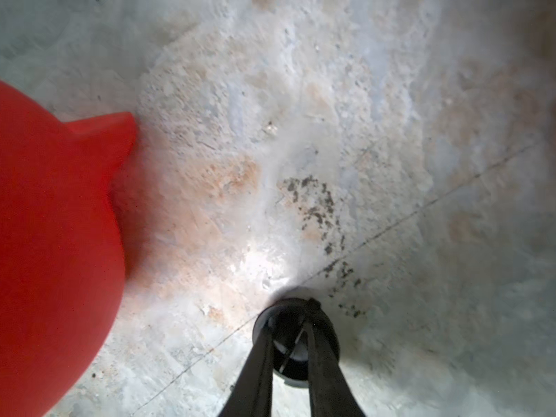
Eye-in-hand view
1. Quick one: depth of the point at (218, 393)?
The point at (218, 393) sits about 12.1 cm away.
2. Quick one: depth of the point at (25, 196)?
The point at (25, 196) sits about 6.2 cm away.
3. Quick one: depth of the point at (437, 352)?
The point at (437, 352) sits about 8.7 cm away.
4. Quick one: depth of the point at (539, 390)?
The point at (539, 390) sits about 8.0 cm away.
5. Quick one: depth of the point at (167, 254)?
The point at (167, 254) sits about 11.3 cm away.
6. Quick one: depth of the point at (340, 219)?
The point at (340, 219) sits about 8.7 cm away.
